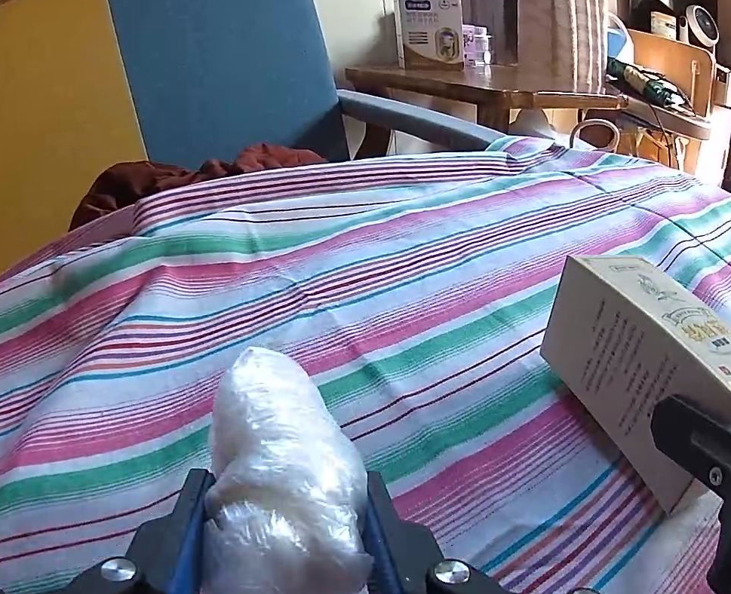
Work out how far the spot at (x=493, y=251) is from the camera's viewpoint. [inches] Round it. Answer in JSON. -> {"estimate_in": 12}
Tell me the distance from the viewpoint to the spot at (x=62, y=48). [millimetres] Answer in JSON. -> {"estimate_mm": 569}
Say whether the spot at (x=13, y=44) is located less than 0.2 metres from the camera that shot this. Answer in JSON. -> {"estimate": false}
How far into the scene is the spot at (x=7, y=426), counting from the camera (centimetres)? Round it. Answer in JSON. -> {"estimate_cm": 16}
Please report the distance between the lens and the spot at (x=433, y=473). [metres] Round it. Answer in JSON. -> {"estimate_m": 0.16}
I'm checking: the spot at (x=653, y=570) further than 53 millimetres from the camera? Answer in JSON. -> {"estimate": true}
